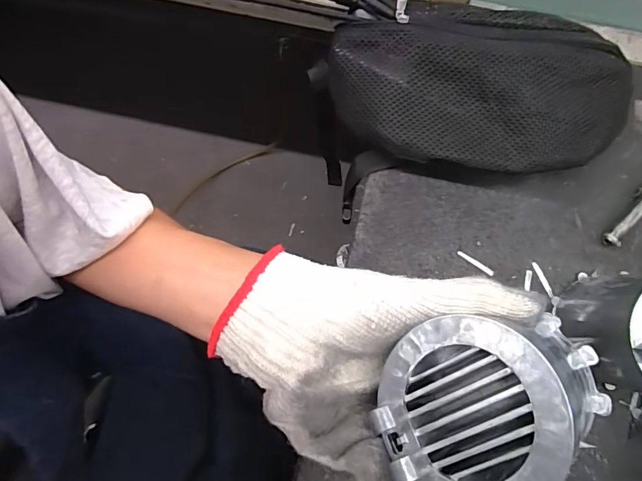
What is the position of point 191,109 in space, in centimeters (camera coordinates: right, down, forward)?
(-40.7, -41.4, 137.2)

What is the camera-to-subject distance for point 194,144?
1.278m

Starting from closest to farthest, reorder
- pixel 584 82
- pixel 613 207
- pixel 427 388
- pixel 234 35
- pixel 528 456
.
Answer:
1. pixel 528 456
2. pixel 427 388
3. pixel 584 82
4. pixel 613 207
5. pixel 234 35

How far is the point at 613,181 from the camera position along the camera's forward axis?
0.382m

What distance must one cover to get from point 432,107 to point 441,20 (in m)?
0.070

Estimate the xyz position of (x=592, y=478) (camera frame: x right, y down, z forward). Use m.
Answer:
(0.226, 0.198, 0.337)

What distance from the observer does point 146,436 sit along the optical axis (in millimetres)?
404

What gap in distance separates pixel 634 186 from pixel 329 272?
1.104 feet

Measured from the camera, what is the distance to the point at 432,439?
19.6 centimetres

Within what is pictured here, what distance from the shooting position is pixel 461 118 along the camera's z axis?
0.345m

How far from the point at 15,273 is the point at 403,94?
0.306m

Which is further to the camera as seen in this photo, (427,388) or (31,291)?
(31,291)

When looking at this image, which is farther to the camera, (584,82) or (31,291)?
(584,82)

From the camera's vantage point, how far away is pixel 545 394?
0.171m

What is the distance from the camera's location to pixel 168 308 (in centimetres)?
26.3

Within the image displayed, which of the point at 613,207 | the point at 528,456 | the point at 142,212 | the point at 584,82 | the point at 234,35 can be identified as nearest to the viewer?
the point at 528,456

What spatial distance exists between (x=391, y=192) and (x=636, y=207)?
0.730 feet

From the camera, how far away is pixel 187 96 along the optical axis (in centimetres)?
135.5

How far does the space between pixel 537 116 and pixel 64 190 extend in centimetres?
33.9

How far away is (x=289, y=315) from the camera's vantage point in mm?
213

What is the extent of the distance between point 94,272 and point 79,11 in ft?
4.236

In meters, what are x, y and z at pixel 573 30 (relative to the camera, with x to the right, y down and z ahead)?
(0.203, -0.169, 0.326)

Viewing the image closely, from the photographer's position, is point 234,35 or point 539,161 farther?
point 234,35
